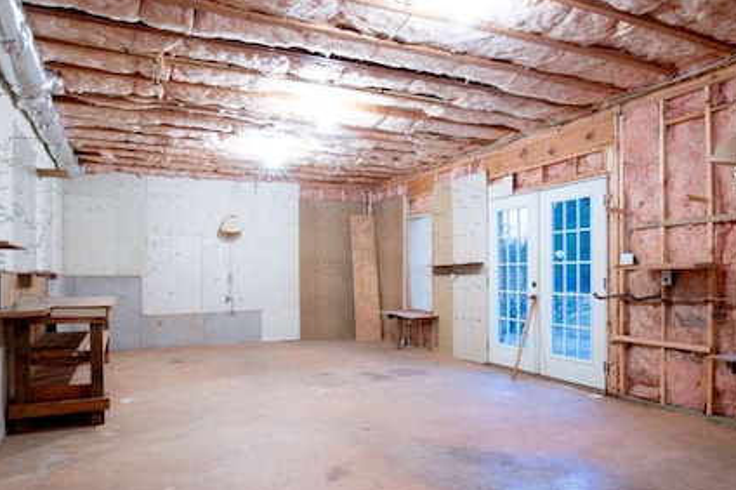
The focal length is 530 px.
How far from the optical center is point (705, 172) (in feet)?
13.6

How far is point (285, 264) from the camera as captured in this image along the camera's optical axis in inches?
357

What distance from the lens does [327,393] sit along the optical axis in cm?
500

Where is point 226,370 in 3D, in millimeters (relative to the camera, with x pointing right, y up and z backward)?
(-1663, -1493, -6244)

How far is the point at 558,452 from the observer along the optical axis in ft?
10.9

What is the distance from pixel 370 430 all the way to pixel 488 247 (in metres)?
3.37

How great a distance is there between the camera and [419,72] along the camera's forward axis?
437 centimetres

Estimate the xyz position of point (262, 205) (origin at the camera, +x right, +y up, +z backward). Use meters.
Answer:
(-1.75, 0.64, -9.00)

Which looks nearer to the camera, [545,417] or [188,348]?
[545,417]

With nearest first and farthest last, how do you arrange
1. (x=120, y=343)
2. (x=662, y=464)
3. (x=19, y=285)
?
1. (x=662, y=464)
2. (x=19, y=285)
3. (x=120, y=343)

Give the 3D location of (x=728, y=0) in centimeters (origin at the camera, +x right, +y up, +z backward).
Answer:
(214, 144, -317)

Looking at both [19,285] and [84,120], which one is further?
[84,120]

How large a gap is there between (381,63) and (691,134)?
2574mm

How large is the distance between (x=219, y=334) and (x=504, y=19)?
266 inches

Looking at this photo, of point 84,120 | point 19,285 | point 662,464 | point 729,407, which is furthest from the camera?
point 84,120

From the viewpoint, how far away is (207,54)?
3.97 metres

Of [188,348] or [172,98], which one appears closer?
[172,98]

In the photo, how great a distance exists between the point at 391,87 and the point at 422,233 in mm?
3836

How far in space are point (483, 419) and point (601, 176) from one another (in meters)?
2.62

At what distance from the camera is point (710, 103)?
4.13 m

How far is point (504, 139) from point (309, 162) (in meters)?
2.74

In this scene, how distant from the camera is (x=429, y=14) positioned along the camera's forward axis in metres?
3.37

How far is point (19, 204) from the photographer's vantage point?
182 inches
